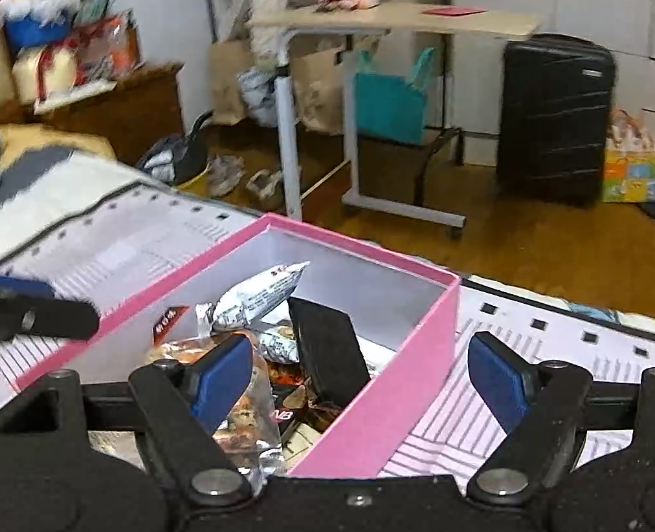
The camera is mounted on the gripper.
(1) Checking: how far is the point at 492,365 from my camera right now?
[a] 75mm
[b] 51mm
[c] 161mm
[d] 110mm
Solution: d
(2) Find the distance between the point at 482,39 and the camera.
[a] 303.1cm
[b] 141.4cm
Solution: b
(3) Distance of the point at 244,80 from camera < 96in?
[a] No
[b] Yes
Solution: b
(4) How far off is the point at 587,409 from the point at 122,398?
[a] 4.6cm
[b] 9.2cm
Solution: b
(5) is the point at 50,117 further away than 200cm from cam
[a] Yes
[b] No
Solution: b
